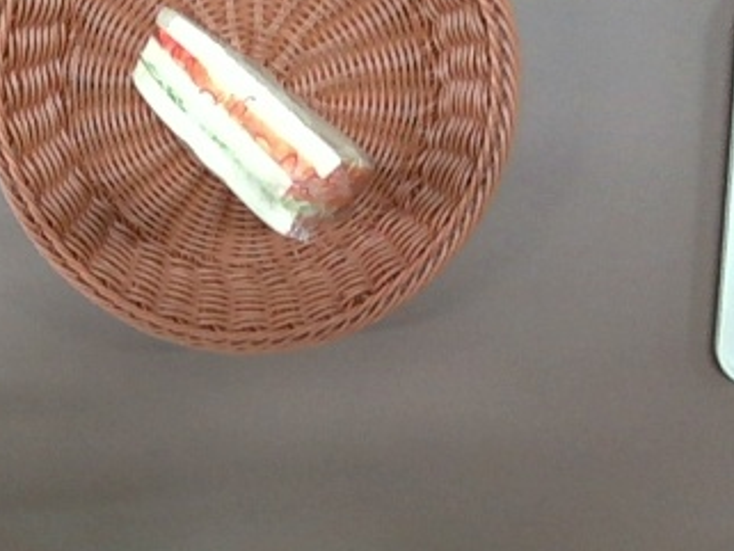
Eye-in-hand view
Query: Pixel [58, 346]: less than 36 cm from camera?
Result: no
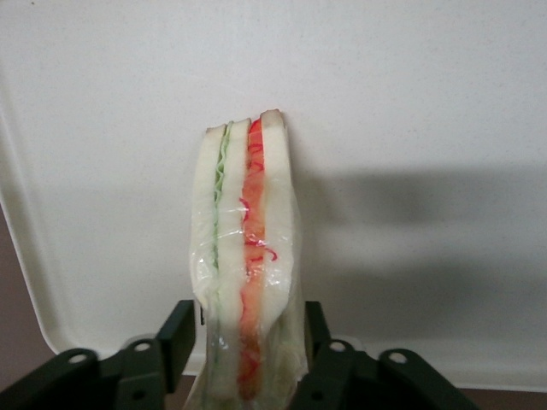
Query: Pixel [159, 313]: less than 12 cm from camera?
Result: no
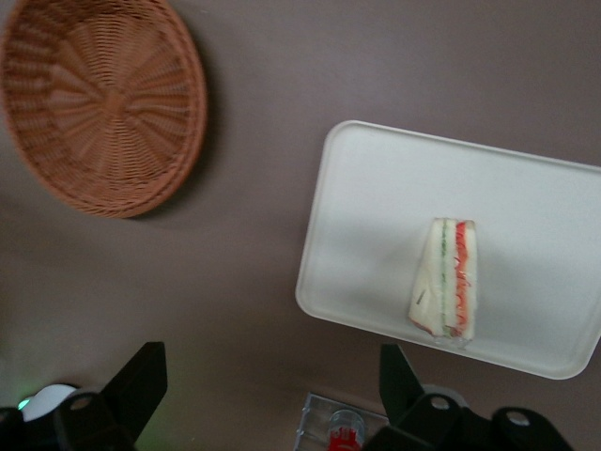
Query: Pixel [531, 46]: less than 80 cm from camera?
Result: yes
